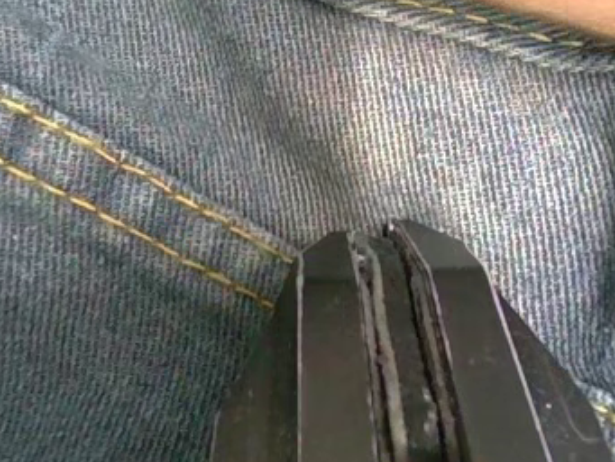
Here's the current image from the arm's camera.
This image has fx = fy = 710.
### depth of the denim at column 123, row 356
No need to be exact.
94mm.

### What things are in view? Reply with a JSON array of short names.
["blue denim fabric", "yellow stitching", "black gripper jaws"]

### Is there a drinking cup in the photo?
No, there isn't.

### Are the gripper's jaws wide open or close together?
Close together.

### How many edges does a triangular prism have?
A triangular prism has nine edges.

